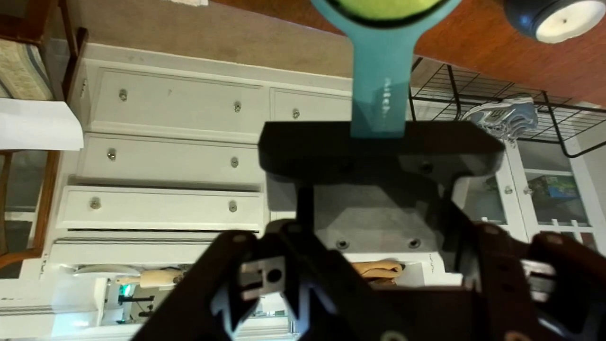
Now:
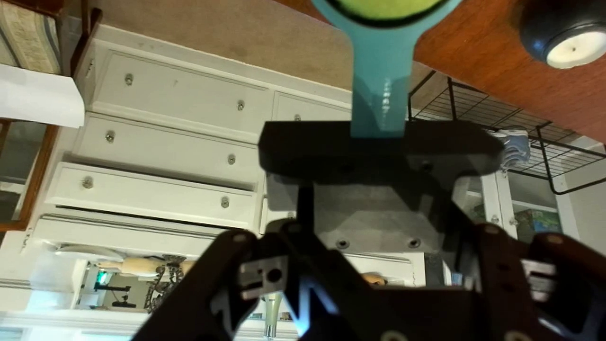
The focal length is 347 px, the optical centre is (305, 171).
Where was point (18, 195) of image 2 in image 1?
[30, 223]
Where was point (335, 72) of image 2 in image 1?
[329, 60]
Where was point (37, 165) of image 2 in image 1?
[44, 191]
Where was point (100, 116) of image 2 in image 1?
[99, 135]
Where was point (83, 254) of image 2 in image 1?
[101, 273]
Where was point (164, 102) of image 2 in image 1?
[160, 113]
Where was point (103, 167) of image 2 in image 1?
[109, 186]
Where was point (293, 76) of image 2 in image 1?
[286, 70]
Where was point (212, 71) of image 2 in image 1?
[204, 76]
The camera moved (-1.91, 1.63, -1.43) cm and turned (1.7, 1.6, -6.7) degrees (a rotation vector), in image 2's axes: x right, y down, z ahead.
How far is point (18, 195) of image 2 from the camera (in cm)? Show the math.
Same point in image 1: (30, 223)
Lens distortion: small
Corrected for the turn = (30, 223) rotated by (-1.7, -1.6, 6.7) degrees = (8, 201)
Shift in x = 8 - 18 = -10 px
Pixels from centre = 8 - 305 = -297 px
Depth = (focal length × move right - pixels from centre × move ahead) / shift = (347 × (-1.91) - (-297) × (-1.43)) / (-10) = (-662.77 - 424.71) / (-10) = -1087.48 / (-10) = 108.7 cm
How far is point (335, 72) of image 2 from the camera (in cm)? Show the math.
Same point in image 1: (329, 60)
Lens distortion: small
Corrected for the turn = (329, 60) rotated by (-1.7, -1.6, 6.7) degrees = (331, 74)
Shift in x = 331 - 335 = -4 px, too small to triangulate
Estimated depth ≈ 157.2 cm
